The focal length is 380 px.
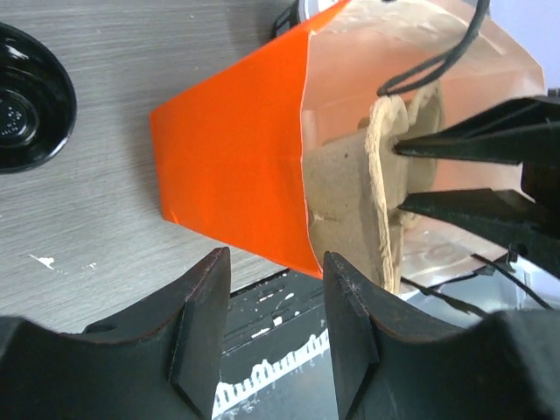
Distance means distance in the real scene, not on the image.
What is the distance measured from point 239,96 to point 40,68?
0.466 feet

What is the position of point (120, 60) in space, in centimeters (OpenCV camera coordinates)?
(-15.3, -14.3, 36.2)

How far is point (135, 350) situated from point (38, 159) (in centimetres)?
23.0

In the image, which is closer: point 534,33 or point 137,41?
point 137,41

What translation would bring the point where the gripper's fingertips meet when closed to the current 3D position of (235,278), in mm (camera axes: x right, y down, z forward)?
(-50, 62, 293)

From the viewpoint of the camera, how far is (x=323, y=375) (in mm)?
521

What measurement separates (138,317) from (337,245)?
0.114m

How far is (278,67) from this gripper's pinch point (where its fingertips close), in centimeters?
9.2

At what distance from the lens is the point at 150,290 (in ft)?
1.283

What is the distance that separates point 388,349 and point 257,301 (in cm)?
41.2

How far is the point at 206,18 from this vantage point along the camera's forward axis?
40.5cm

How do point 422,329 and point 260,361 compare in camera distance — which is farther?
point 260,361

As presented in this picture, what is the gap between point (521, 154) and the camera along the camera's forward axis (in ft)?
0.588

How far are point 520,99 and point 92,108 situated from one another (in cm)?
34.3

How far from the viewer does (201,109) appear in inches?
10.32

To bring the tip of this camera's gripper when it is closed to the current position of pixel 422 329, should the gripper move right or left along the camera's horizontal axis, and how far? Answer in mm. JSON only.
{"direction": "right", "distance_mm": 29}

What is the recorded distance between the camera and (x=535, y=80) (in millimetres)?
242

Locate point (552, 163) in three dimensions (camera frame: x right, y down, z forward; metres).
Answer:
(0.122, -0.021, 0.167)

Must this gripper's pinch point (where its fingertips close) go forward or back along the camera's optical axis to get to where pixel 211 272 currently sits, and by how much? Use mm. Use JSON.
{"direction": "back", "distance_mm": 35}

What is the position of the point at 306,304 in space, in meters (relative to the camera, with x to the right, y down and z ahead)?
(0.035, 0.125, 0.499)

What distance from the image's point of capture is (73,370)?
43mm

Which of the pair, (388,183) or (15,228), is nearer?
(388,183)

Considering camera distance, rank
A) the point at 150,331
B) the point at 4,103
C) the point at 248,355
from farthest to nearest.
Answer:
the point at 248,355, the point at 4,103, the point at 150,331

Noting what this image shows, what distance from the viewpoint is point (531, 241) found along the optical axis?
0.607 ft

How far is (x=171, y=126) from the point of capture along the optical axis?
324 millimetres

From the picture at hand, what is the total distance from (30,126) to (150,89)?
115 millimetres

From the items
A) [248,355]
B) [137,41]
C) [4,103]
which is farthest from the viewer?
[248,355]
